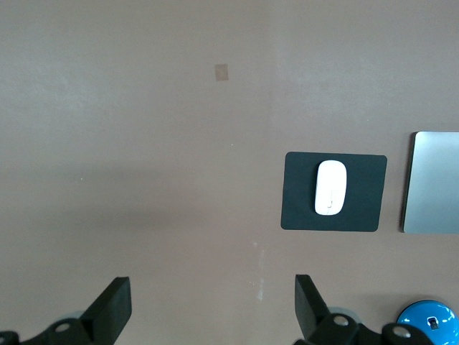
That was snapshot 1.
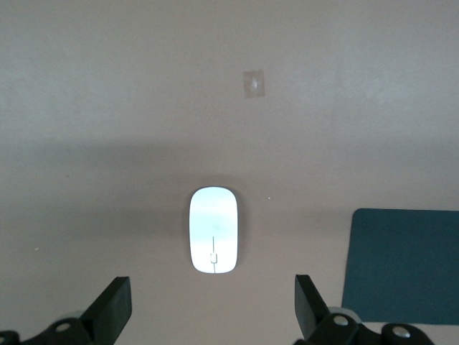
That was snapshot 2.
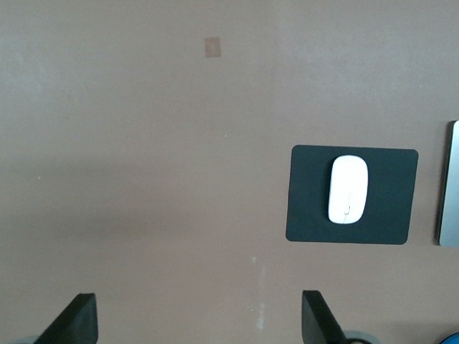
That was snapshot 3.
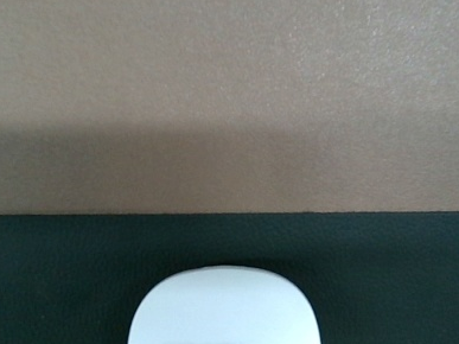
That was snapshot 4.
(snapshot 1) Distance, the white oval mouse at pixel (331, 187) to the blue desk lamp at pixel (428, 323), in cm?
Roughly 37.9 cm in a straight line.
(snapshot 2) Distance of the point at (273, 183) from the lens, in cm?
It's roughly 34.1 cm from the lens.
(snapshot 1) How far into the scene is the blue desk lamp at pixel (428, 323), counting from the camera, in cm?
59.9 cm.
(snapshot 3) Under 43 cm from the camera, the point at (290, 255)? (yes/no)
no
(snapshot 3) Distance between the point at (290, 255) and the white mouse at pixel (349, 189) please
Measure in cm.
It comes to 14.9 cm.
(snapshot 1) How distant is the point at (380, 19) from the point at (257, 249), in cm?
Best guess: 50.3 cm.
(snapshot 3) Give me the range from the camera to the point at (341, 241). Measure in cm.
The point at (341, 241) sits about 58.7 cm away.
